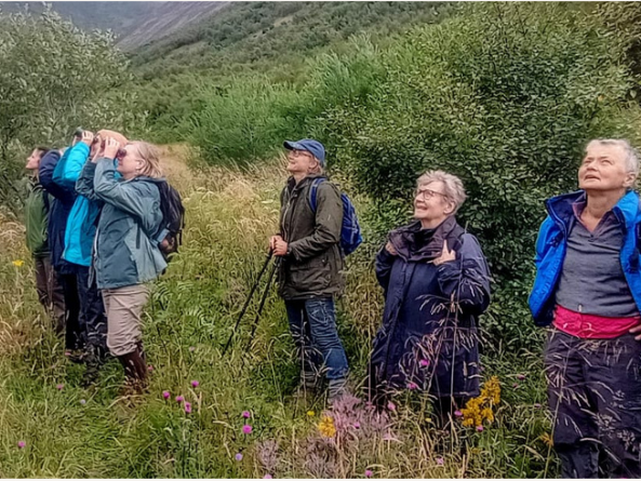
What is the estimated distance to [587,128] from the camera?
5240mm

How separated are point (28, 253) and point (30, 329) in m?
2.47

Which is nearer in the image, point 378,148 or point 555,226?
point 555,226

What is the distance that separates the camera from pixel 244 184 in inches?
372

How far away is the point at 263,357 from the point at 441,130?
5.92 feet

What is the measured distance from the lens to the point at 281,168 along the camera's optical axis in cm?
1073

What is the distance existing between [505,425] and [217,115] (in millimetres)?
10706

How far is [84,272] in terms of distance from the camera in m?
4.84

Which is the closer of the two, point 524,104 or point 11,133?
point 524,104

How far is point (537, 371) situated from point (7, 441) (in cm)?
290

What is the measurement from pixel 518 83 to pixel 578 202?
6.99ft

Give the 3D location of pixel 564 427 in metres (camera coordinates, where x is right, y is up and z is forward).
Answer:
(0.92, -0.72, 3.29)

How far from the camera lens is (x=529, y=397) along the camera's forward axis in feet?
14.8

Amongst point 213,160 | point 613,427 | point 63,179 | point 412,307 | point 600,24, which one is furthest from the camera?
point 213,160

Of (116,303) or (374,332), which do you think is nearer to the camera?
(116,303)

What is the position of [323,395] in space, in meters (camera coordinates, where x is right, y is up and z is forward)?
(0.00, -0.85, 4.47)

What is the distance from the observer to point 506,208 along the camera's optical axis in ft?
16.9

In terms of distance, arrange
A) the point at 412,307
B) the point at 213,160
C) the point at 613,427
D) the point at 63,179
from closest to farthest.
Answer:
1. the point at 613,427
2. the point at 412,307
3. the point at 63,179
4. the point at 213,160

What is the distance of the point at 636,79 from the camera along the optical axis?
230 inches

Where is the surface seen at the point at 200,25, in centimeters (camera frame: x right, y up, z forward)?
(-909, 1616, 5938)

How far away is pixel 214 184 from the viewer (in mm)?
10761

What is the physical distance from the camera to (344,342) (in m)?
5.43

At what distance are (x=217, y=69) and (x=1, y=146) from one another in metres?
24.7
